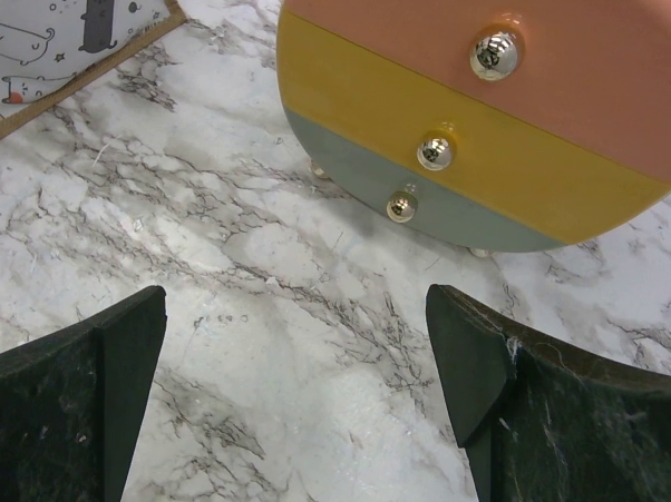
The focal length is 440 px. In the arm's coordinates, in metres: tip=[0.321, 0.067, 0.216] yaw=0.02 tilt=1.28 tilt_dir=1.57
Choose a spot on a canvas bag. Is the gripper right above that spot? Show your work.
Canvas bag: at (40, 31)
Spot straight below the gripper: (286, 365)
Offset right in the picture ≈ -0.204 m
Offset up in the picture ≈ 0.253 m
Picture right, in the arm's axes = (cos(yaw), sin(yaw)) = (cos(0.02), sin(0.02)) = (1.000, 0.020)
Picture up, in the arm's axes = (-sin(yaw), cos(yaw)) = (-0.020, 1.000)
Move = offset right × picture right + offset up × picture up = -0.204 × (1.000, 0.020) + 0.253 × (-0.020, 1.000) = (-0.209, 0.249) m
New position = tip + move = (0.321, 0.067) + (-0.209, 0.249) = (0.112, 0.316) m
Length of the move = √((-0.209)² + 0.249²) = 0.325 m
Lined up (within 0.02 m)? 0.325 ≥ 0.02, so no
